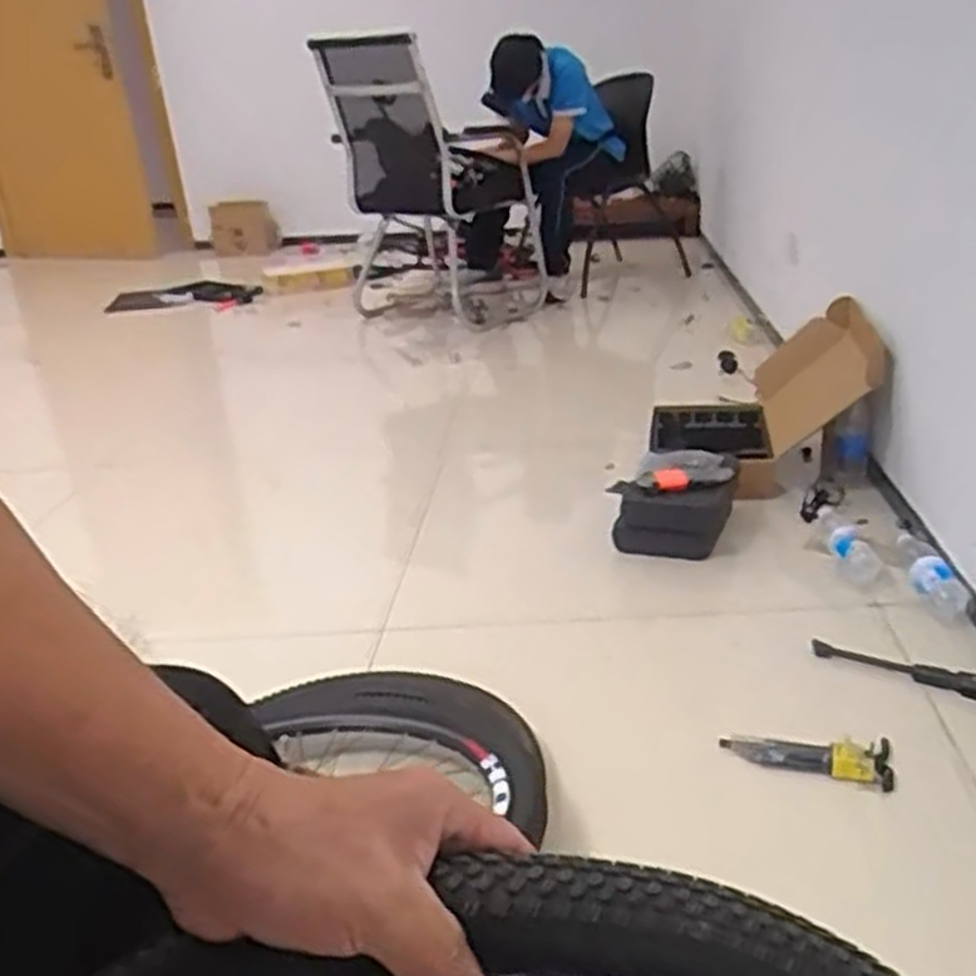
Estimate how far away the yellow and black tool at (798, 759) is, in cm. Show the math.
Edges: (719, 738), (894, 774)
Actual span across the view ≈ 22.4 cm
Apparent span = sqrt((894 - 719)^2 + (774 - 738)^2) = 179 px
Focal length ≈ 950 px
Distance from the camera = focal length * actual span / apparent span = 950 * 22.4 / 179 = 118.9 cm
